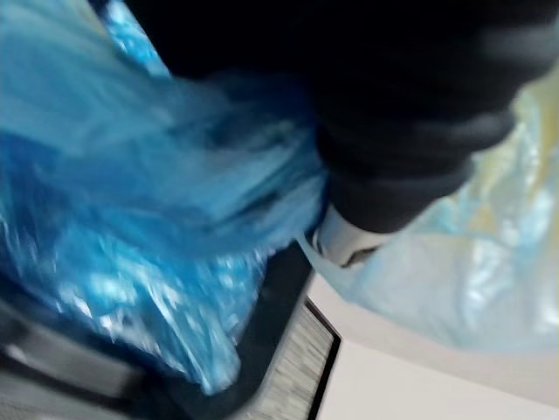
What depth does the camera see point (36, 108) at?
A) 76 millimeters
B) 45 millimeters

A

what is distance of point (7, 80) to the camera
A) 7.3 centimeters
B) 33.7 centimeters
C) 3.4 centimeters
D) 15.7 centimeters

A

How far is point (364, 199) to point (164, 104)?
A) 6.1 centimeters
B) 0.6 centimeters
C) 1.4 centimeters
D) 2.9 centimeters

A

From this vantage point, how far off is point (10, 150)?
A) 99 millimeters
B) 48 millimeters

A

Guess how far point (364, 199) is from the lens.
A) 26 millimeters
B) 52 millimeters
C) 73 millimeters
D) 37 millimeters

C

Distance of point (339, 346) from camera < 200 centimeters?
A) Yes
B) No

A

